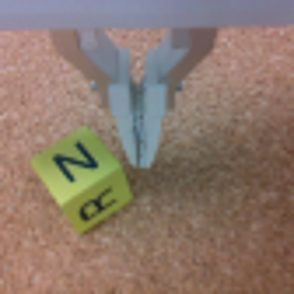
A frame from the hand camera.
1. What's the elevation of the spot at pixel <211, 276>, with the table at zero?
0.0 cm
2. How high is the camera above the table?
17.9 cm
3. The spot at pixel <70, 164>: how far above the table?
3.5 cm
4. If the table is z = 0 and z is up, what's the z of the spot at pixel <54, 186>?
3.5 cm
